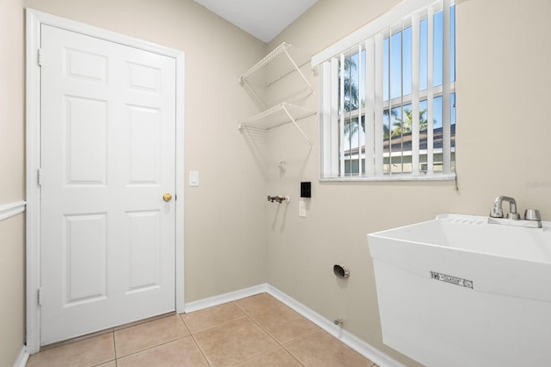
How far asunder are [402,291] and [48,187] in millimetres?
2039

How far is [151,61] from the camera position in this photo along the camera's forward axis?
6.49 feet

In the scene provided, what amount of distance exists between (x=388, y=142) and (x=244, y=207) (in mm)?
1389

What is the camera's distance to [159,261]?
201cm

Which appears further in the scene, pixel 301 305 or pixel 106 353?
pixel 301 305

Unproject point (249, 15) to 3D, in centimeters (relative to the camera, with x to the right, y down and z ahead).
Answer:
(-22, -144, 224)

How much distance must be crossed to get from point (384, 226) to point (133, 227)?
1723 mm

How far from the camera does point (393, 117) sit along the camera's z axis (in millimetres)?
1491

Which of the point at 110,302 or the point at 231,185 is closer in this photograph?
the point at 110,302

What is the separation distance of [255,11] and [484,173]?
2059 millimetres

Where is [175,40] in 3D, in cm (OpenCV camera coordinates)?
(-80, -114, 208)

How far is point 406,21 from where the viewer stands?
1.41 m

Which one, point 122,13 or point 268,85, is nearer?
point 122,13

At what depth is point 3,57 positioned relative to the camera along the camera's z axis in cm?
125

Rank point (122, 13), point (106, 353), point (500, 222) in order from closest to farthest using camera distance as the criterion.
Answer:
1. point (500, 222)
2. point (106, 353)
3. point (122, 13)

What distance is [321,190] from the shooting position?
1.92 meters

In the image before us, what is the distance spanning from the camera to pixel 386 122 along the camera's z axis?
1529 mm

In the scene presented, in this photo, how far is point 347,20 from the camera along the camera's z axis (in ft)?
5.70

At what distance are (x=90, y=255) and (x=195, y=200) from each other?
0.79 meters

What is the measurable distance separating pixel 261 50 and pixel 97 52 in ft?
4.58

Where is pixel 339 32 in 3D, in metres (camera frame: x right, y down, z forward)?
(0.44, -1.04, 1.79)

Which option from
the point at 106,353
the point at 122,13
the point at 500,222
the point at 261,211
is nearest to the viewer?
the point at 500,222

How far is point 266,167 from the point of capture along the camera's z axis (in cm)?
255
